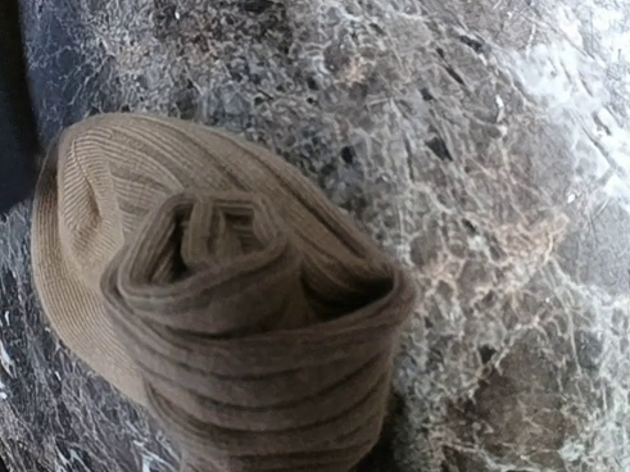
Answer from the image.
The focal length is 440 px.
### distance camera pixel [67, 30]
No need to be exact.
Close to 4 in.

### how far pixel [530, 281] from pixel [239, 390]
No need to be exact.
Somewhere around 2 in.

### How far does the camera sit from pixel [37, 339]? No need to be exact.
Approximately 5 in.

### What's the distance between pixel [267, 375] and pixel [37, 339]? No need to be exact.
Approximately 4 in.

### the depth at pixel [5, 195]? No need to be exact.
It's 3 in away.

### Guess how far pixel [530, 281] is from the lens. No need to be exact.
3 in.

